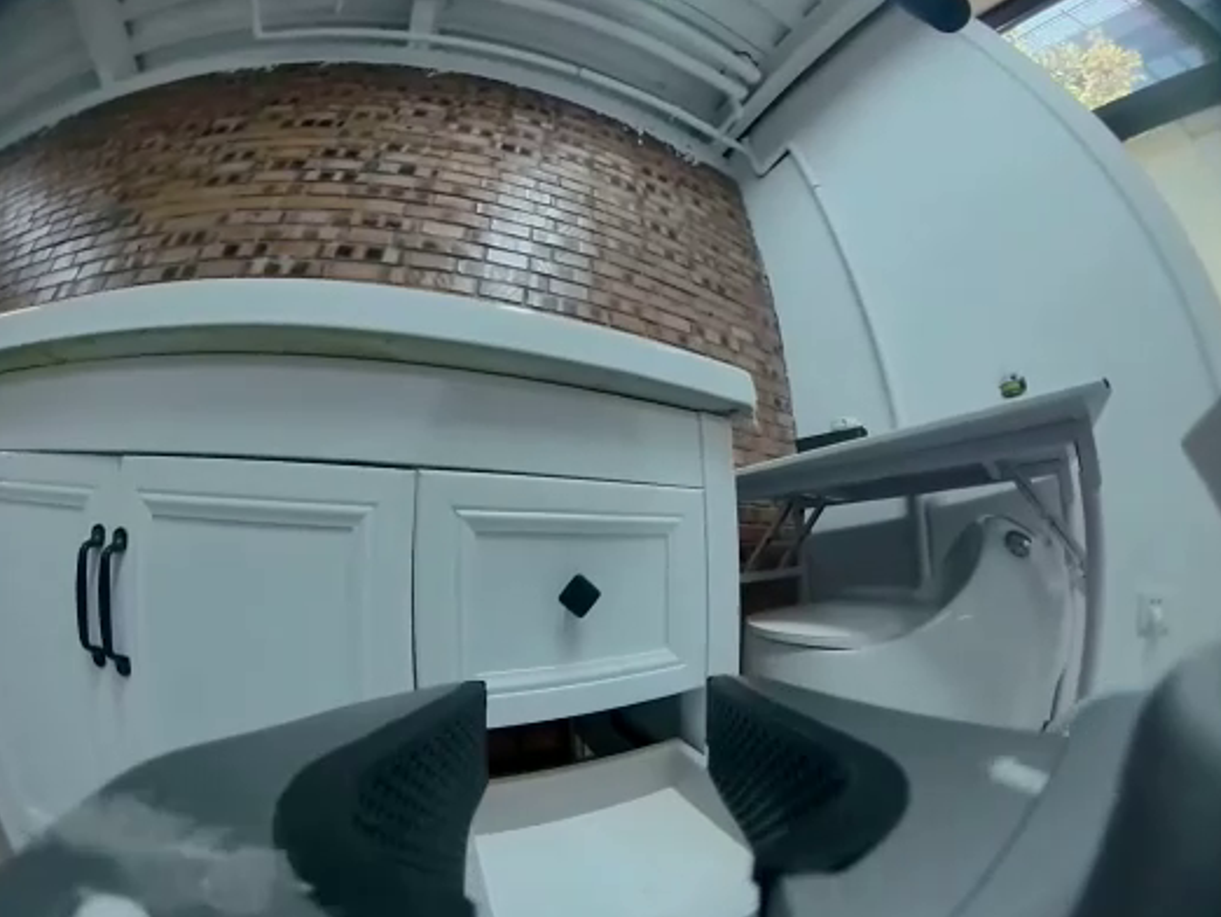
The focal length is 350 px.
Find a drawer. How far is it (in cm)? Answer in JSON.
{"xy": [501, 546], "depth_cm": 29.2}
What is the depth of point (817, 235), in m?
1.012
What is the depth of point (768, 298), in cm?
122.6
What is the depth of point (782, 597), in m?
0.972
